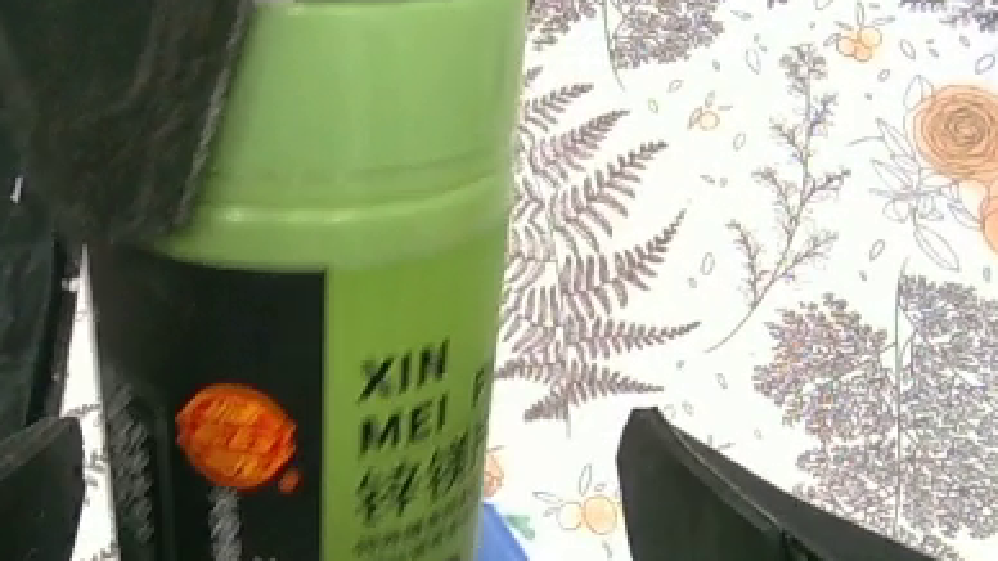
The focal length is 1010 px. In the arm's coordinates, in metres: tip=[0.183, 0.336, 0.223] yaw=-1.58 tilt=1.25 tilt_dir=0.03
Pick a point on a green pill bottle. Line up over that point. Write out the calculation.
Green pill bottle: pixel (299, 346)
Going straight down, the gripper lands at: (351, 442)
Gap right in the image ≈ 0.002 m
Gap up in the image ≈ -0.003 m
Image right, in the arm's axes = (cos(yaw), sin(yaw)) = (cos(-1.58), sin(-1.58)) = (-0.009, -1.000)
Image up, in the arm's axes = (-sin(yaw), cos(yaw)) = (1.000, -0.009)
Move = gap right × image right + gap up × image up = 0.002 × (-0.009, -1.000) + (-0.003) × (1.000, -0.009) = (-0.003, -0.002) m
Goal = tip + move = (0.183, 0.336) + (-0.003, -0.002) = (0.180, 0.334) m
Distance to move = √((-0.003)² + (-0.002)²) = 0.004 m
Lined up already (within 0.02 m)? 0.004 < 0.02, so yes
